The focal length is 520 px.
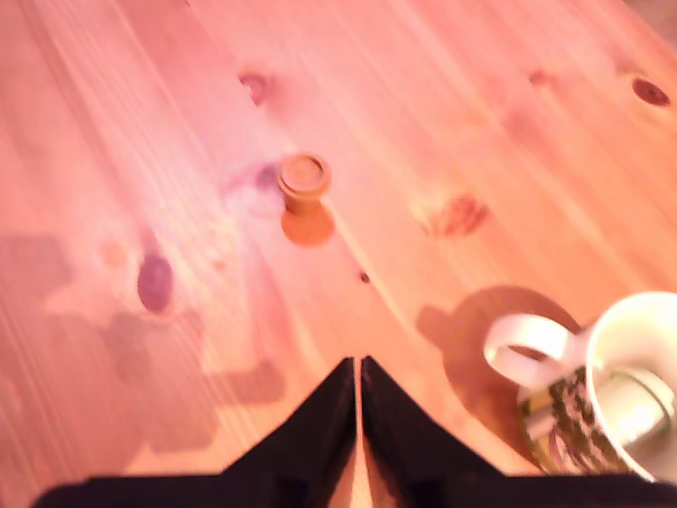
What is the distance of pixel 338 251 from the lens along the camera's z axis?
0.991ft

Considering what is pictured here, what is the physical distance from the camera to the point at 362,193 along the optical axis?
0.320 m

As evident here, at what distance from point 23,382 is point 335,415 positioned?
22.0cm

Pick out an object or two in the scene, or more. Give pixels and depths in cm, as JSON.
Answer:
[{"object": "coffee capsule", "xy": [305, 182], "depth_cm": 28.4}, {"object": "coffee cup", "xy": [644, 375], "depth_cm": 25.2}]

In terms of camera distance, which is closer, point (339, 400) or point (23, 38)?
point (339, 400)

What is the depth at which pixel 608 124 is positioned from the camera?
0.369 m

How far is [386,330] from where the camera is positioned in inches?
11.22

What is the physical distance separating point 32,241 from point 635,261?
35.2 cm

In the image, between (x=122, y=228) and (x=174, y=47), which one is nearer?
(x=122, y=228)

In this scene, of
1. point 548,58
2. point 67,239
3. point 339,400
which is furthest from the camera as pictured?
point 548,58

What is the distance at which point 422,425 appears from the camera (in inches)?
3.58

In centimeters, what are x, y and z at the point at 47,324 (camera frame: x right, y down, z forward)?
(-14.8, 3.6, 26.4)

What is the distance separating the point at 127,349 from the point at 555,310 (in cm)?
23.7

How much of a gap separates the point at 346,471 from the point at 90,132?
285mm

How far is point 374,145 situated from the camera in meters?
0.337

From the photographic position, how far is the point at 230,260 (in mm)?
291

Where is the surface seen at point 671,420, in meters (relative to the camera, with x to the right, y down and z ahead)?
(0.156, 0.078, 0.244)

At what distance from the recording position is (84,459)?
24.1 centimetres
